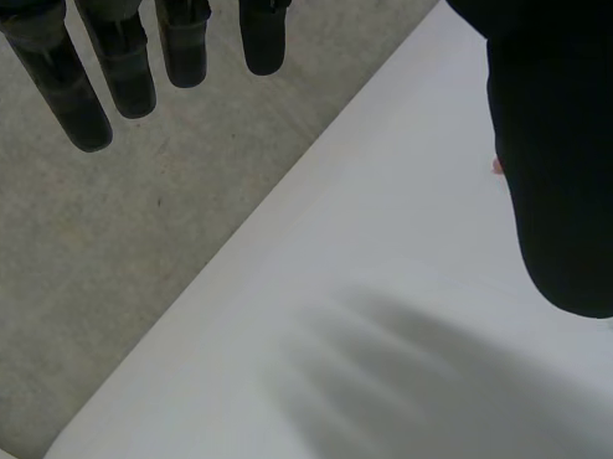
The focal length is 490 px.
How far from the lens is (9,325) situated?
0.559m

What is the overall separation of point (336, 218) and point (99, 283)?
337 mm

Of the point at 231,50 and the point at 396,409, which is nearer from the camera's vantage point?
the point at 396,409

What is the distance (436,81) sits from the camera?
0.493 m

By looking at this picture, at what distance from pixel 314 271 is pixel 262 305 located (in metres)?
0.060

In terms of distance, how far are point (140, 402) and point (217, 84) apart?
39.4 cm

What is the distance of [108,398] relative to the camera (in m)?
0.545

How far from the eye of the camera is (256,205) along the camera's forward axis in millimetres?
661

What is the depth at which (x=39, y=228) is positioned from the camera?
561 mm

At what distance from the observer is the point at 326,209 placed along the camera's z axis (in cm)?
46.4

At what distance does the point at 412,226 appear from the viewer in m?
0.336

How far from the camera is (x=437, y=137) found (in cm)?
40.3

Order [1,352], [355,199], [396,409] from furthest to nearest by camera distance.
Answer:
[1,352]
[355,199]
[396,409]

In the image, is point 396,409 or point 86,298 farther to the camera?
point 86,298

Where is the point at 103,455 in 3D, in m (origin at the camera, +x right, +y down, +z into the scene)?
(-0.193, 0.216, 0.440)

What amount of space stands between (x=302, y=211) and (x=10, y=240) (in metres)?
0.346

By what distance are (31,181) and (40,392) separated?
0.859 feet

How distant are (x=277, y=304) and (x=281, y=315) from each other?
0.067ft

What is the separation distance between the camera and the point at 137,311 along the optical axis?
0.615 m

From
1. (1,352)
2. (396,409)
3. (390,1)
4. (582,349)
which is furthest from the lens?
(390,1)

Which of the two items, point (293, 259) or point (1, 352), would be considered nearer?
point (293, 259)

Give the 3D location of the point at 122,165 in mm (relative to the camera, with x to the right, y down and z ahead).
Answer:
(-226, -78, 590)

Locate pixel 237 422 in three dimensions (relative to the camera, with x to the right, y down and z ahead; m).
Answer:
(-0.047, 0.130, 0.319)
